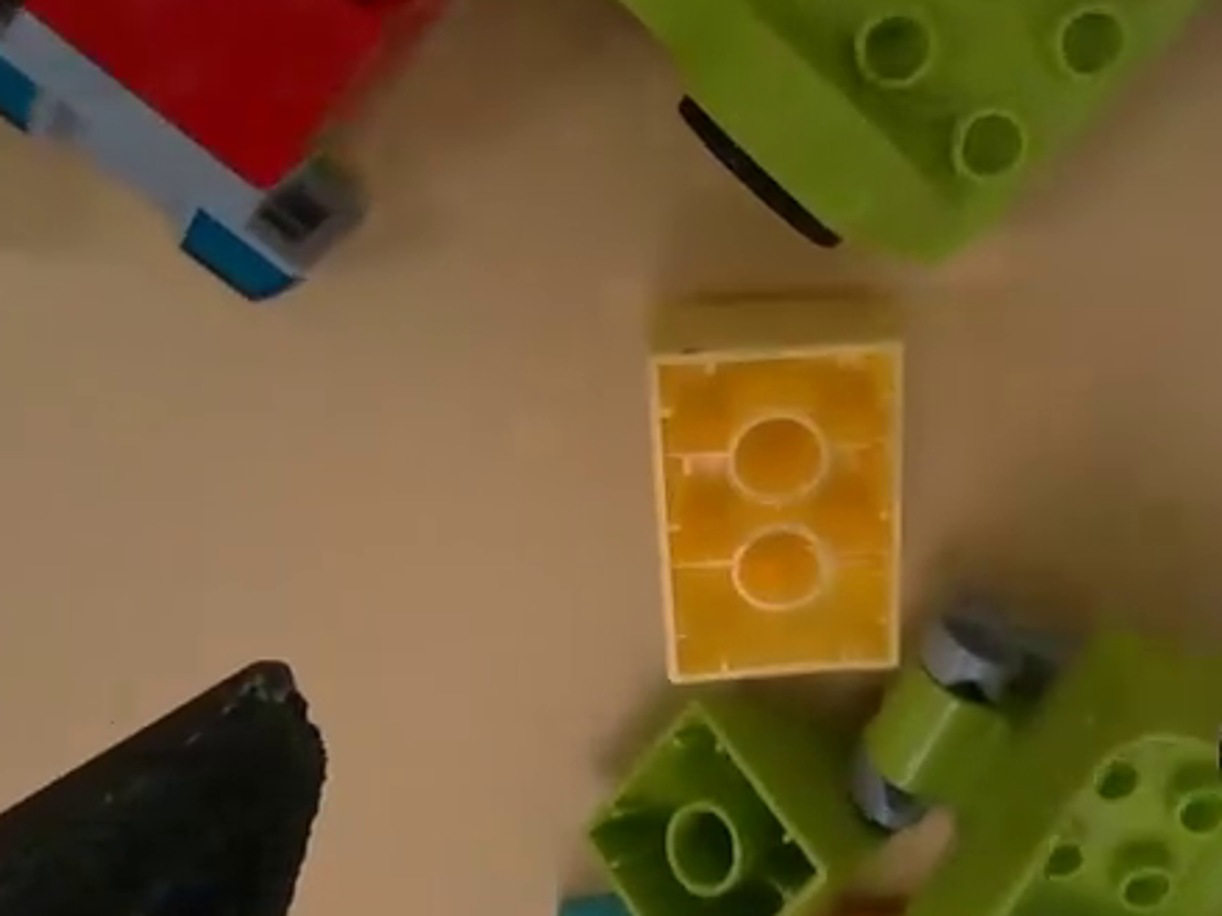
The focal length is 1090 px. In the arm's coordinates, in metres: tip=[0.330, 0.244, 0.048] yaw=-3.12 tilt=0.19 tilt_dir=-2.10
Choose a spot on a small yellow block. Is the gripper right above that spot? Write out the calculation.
Small yellow block: at (783, 519)
Where the gripper would land: (726, 478)
Error right in the picture: about 0.007 m
Error up in the picture: about -0.006 m
Picture right, in the arm's axes = (cos(yaw), sin(yaw)) = (cos(-3.12), sin(-3.12)) = (-1.000, -0.022)
Picture up, in the arm's axes = (-sin(yaw), cos(yaw)) = (0.022, -1.000)
Move = error right * picture right + error up * picture up = 0.007 * (-1.000, -0.022) + (-0.006) * (0.022, -1.000) = (-0.007, 0.006) m
Goal = tip + move = (0.330, 0.244) + (-0.007, 0.006) = (0.323, 0.250) m
Distance to move = sqrt((-0.007)^2 + 0.006^2) = 0.009 m
Lined up (within 0.02 m)? 0.009 < 0.02, so yes
